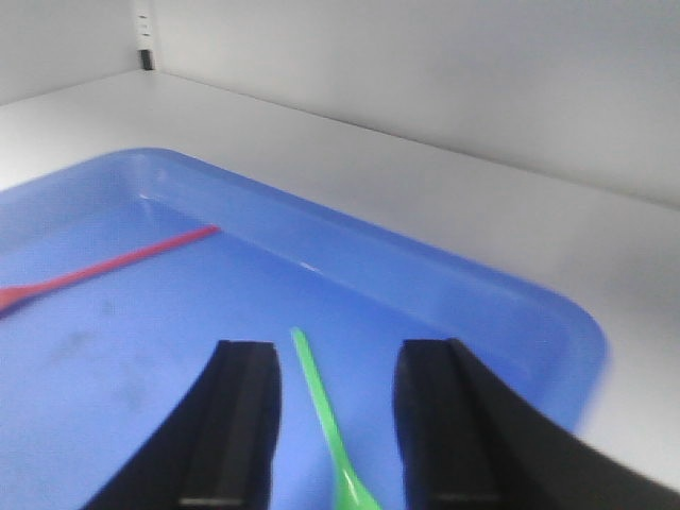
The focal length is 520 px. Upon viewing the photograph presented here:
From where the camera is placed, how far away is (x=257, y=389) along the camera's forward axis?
9.1cm

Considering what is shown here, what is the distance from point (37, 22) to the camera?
0.54m

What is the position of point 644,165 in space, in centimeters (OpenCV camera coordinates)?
(21.1, -5.1, 36.4)

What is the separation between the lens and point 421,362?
97 millimetres

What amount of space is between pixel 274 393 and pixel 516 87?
35.8 cm

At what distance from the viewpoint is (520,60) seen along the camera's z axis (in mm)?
384

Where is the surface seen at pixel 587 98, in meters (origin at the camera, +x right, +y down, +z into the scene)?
(0.173, -0.098, 0.368)

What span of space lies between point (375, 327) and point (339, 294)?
3.0 centimetres

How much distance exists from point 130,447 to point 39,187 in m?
0.19

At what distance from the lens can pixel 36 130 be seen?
48.1 cm

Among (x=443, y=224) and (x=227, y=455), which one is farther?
(x=443, y=224)

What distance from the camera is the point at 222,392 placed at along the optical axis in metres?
0.09

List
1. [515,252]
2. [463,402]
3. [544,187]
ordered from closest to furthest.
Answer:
[463,402], [515,252], [544,187]

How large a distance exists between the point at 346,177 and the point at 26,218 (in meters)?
0.21

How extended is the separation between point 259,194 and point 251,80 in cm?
28.7

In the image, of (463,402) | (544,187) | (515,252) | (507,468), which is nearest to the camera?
(507,468)

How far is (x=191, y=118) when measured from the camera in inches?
19.85

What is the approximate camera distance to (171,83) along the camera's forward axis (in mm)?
596

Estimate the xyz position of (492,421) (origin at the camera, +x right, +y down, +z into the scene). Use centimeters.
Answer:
(2.3, 2.7, 7.7)

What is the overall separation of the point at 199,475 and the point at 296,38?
0.48 m

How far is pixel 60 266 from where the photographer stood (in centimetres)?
29.9

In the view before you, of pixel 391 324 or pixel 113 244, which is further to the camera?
pixel 113 244

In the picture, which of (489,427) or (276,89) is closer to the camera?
(489,427)
